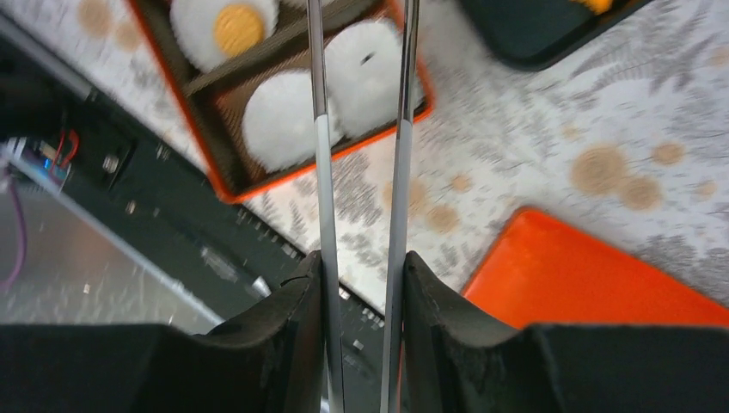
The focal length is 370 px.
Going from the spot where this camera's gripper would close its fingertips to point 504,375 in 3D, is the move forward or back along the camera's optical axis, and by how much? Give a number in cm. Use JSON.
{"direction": "back", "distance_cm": 11.2}

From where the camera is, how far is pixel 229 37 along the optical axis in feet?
1.096

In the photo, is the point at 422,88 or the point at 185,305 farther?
the point at 185,305

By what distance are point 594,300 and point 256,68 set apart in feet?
1.235

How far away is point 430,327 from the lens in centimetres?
7.3

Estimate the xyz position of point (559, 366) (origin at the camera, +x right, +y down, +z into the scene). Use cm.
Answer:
(1.6, 1.3, 3.1)

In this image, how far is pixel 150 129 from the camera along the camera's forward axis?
0.386 meters

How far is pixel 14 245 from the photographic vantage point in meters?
0.442

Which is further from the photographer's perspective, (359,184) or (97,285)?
(97,285)

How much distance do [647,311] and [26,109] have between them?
60.6cm

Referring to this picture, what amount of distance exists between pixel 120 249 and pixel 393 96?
1.138 ft

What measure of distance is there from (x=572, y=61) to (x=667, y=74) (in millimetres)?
75

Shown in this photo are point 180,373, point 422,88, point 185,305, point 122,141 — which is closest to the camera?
point 180,373

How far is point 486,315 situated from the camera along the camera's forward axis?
8.1 cm

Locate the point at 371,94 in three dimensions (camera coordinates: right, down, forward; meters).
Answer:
(0.003, -0.105, 0.336)

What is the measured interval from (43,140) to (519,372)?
0.499 meters

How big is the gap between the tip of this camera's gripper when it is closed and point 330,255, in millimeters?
23

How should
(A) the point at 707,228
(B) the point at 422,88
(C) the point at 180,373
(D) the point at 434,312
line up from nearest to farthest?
(C) the point at 180,373
(D) the point at 434,312
(B) the point at 422,88
(A) the point at 707,228

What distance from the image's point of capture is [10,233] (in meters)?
0.439

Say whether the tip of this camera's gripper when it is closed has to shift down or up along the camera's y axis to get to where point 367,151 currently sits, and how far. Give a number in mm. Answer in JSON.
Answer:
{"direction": "up", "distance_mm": 74}

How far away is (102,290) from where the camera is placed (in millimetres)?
434

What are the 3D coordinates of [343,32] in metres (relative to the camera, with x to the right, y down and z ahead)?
(-0.021, -0.155, 0.322)

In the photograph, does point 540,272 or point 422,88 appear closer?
point 422,88

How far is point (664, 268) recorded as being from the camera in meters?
0.333

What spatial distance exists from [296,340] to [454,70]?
313 mm

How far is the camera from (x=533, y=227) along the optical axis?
339 millimetres

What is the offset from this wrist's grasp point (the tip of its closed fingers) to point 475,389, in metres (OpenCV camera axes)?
(0.015, 0.004, -0.102)
